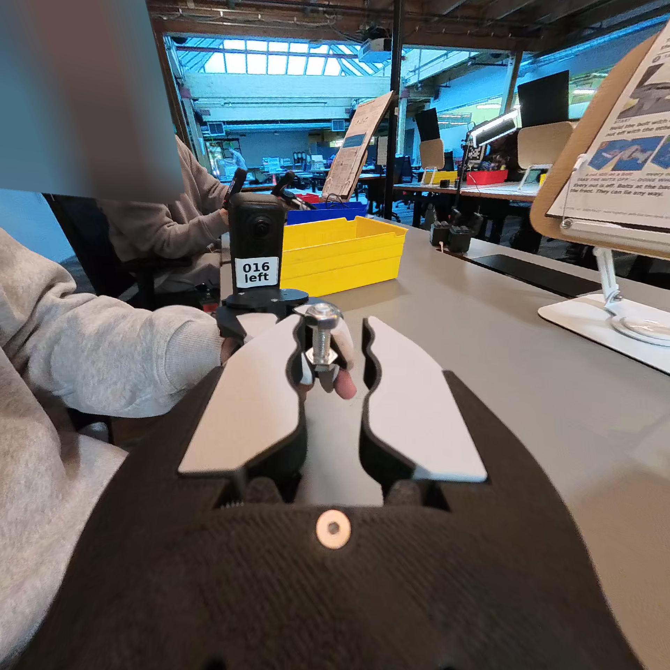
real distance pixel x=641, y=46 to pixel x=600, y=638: 59 centimetres
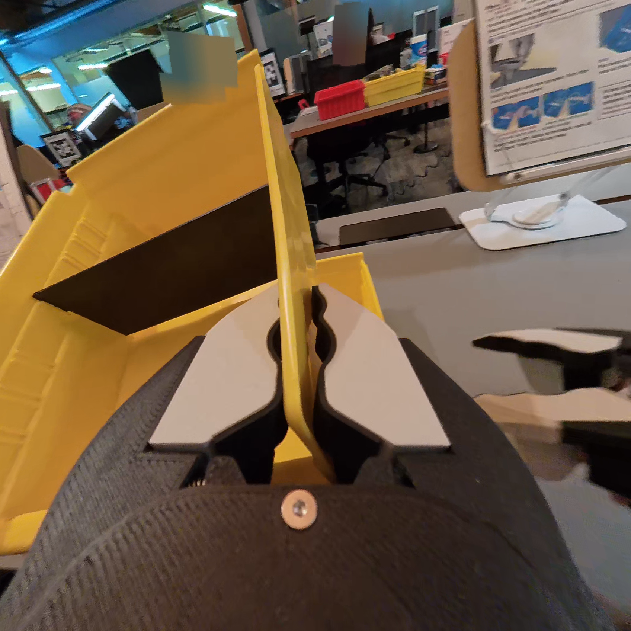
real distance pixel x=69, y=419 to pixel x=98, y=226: 18 centimetres
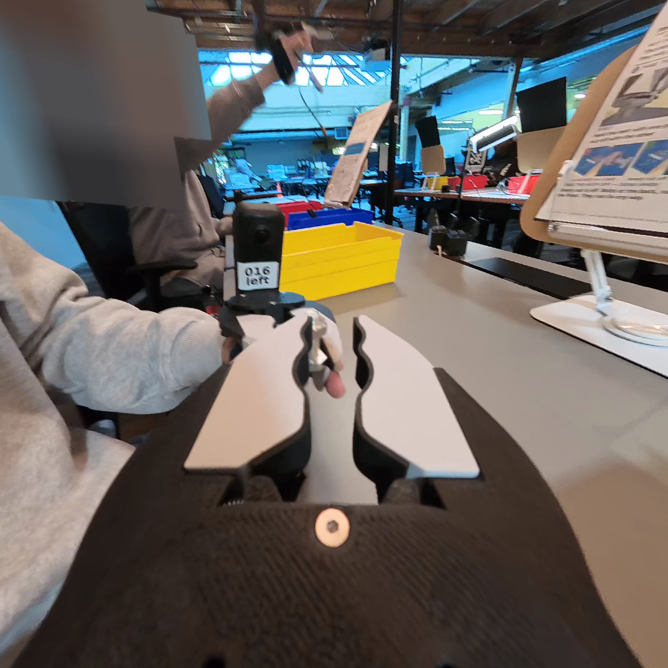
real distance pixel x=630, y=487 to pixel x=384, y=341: 26 centimetres
